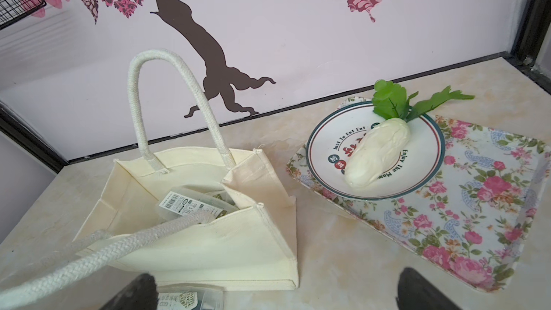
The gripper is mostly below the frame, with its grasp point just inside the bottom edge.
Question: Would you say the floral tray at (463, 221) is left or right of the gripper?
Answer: Right

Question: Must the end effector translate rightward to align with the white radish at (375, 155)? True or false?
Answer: True

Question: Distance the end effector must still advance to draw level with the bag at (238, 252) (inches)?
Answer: About 5.2 in

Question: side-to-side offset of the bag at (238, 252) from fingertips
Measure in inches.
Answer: Left 1.8 in

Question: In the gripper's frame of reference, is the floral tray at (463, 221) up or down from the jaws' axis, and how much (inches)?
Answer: Down 4.8 in

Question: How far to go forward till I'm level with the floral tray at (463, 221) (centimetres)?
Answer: About 16.7 cm

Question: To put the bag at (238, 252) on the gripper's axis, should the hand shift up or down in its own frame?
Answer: Down

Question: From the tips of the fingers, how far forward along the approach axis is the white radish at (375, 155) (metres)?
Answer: About 0.237 m

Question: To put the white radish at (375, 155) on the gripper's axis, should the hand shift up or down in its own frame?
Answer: Down

